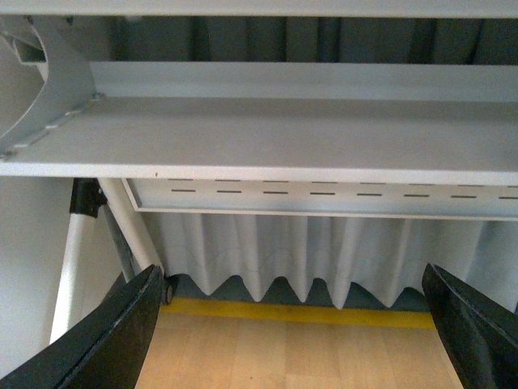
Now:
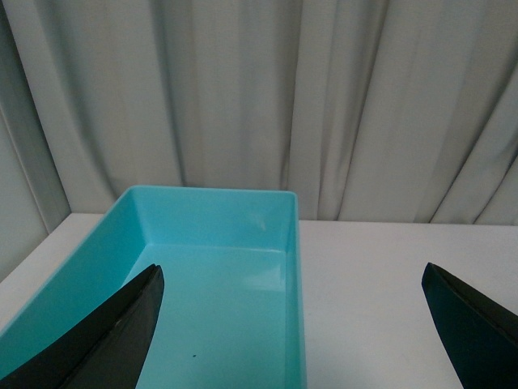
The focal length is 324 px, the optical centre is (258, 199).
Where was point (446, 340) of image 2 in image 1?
on the gripper
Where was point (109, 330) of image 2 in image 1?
on the gripper
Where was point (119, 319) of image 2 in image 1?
on the gripper
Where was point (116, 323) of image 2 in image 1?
on the gripper
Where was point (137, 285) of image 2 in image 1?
on the gripper
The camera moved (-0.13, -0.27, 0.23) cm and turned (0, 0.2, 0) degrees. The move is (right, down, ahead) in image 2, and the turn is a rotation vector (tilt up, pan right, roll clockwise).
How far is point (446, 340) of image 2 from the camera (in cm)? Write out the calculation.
Same point in image 1: it moves with the camera, so can't triangulate
Depth by eye: about 9.0 cm
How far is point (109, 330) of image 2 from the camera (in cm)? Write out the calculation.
Same point in image 1: it moves with the camera, so can't triangulate
Depth by eye: about 7.0 cm
